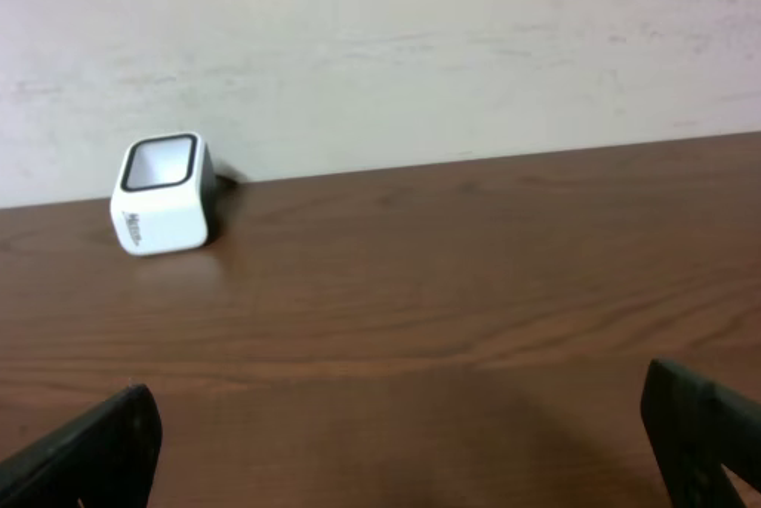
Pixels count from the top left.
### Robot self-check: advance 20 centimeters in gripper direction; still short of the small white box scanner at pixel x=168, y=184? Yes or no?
Yes

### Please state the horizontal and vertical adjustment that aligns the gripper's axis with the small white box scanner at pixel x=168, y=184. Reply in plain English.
To line the gripper up with the small white box scanner at pixel x=168, y=184 in its own frame, it should move 0.214 meters to the left and 0.074 meters down.

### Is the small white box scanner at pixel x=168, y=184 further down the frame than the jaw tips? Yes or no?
No.

